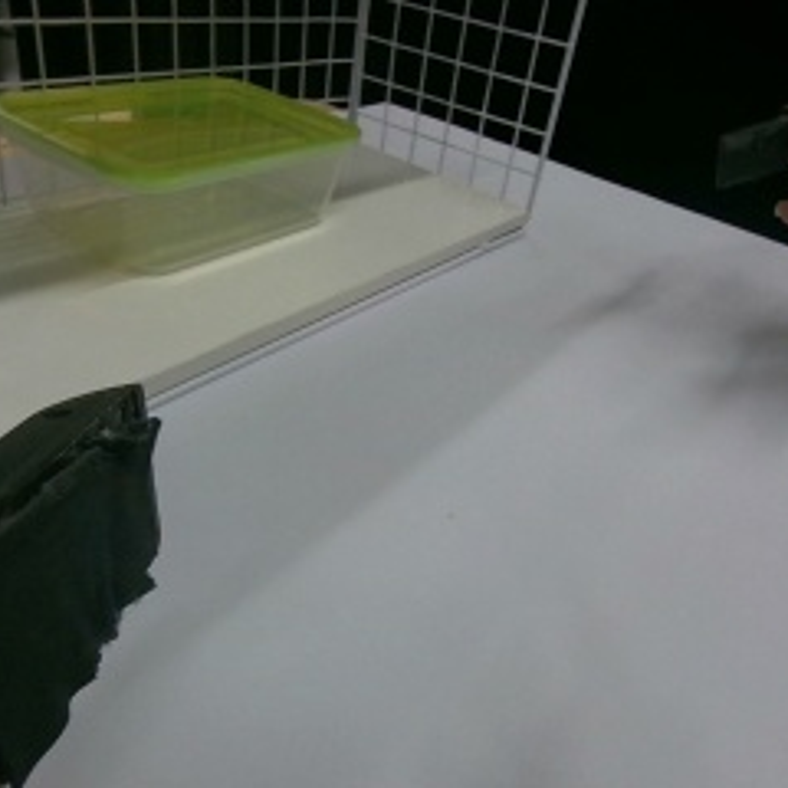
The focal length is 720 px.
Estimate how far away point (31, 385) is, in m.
0.236
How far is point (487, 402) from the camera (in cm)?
30.3
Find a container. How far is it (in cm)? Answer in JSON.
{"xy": [178, 169], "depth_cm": 28.2}
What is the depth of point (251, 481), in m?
0.239
